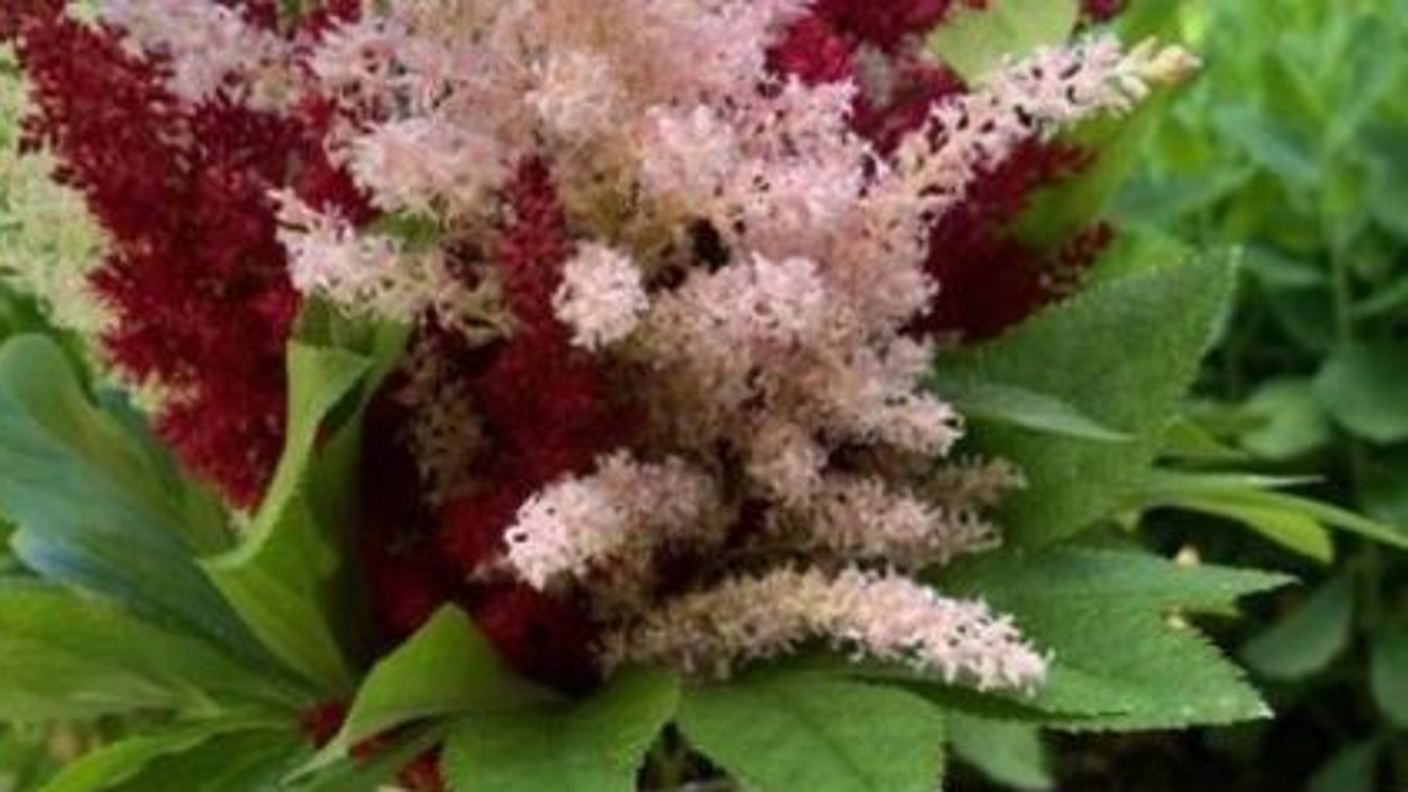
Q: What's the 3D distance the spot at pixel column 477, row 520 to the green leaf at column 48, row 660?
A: About 7.5 centimetres apart.
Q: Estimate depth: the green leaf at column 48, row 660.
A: 67.9 centimetres, roughly.
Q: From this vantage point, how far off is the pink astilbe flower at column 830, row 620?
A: The pink astilbe flower at column 830, row 620 sits about 64.6 centimetres away.
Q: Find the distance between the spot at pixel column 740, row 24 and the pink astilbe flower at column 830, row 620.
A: It's about 9.2 centimetres.
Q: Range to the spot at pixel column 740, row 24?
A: Roughly 63.1 centimetres from the viewpoint.
